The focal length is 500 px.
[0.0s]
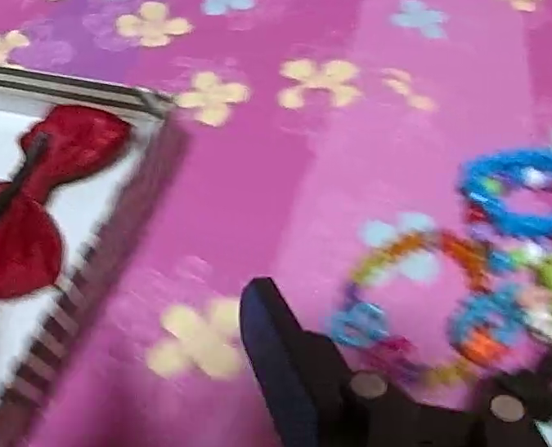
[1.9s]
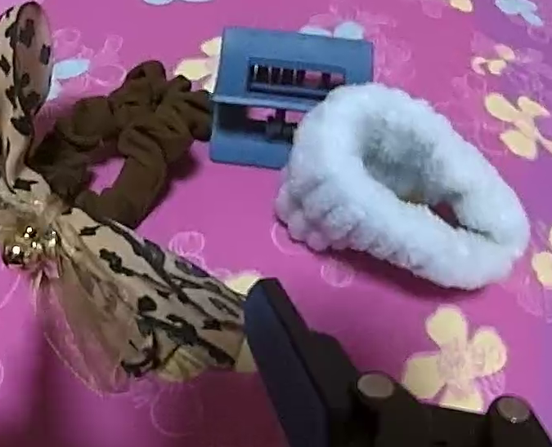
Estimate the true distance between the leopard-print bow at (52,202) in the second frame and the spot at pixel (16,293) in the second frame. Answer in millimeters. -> 36 mm or so.
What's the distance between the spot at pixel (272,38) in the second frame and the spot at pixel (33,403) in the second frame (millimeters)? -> Roughly 159 mm.
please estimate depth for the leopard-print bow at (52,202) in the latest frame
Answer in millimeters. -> About 148 mm.
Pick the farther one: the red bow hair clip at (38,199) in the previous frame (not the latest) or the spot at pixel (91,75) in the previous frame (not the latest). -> The spot at pixel (91,75) in the previous frame (not the latest) lies farther out.
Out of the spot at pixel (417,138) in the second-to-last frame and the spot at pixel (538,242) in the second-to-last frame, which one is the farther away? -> Farther: the spot at pixel (417,138) in the second-to-last frame
